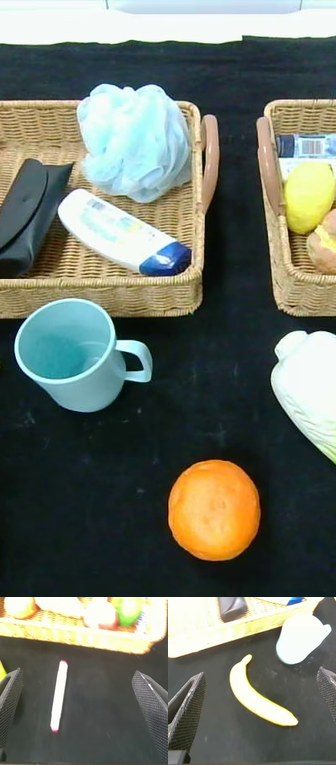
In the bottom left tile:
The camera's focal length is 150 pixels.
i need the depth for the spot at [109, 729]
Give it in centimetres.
Around 32.2 centimetres.
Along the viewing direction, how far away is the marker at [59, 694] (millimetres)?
Around 331 millimetres.
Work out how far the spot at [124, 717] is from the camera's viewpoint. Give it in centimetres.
Around 33.1 centimetres.
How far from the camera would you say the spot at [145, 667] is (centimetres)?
Around 36.4 centimetres.
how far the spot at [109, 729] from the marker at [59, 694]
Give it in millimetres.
Around 128 millimetres.
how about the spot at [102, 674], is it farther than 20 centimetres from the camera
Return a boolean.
True
